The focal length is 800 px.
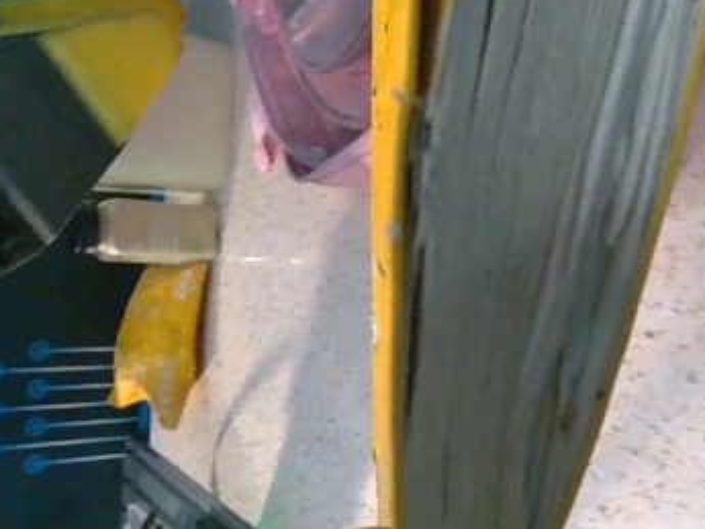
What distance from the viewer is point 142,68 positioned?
0.235 metres

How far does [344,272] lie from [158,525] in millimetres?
380

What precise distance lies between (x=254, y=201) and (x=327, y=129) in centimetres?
18.6

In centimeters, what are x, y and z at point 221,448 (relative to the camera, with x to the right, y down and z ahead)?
(-10.1, 14.5, 64.1)

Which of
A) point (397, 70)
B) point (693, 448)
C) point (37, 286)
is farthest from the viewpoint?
point (37, 286)

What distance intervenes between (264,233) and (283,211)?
30mm

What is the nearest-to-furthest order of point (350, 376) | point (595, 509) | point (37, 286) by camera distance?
point (595, 509), point (350, 376), point (37, 286)

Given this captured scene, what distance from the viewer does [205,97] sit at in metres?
0.628

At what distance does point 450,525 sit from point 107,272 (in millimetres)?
793

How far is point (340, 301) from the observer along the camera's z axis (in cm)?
49.4

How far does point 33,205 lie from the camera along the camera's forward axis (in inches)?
9.29

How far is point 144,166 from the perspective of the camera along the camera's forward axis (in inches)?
24.12

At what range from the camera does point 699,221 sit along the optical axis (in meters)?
0.281

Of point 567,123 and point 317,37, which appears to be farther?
point 317,37

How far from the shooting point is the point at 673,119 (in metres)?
0.056

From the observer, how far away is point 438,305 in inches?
2.13

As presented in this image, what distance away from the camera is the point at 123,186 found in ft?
2.047

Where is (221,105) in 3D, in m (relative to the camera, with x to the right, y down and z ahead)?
(-0.099, -0.123, 0.635)

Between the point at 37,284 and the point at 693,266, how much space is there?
0.653 m

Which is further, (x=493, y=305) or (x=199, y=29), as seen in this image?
(x=199, y=29)

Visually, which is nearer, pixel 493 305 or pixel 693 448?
pixel 493 305

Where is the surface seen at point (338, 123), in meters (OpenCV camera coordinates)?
(-0.006, -0.073, 0.419)

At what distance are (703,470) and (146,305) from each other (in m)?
0.503
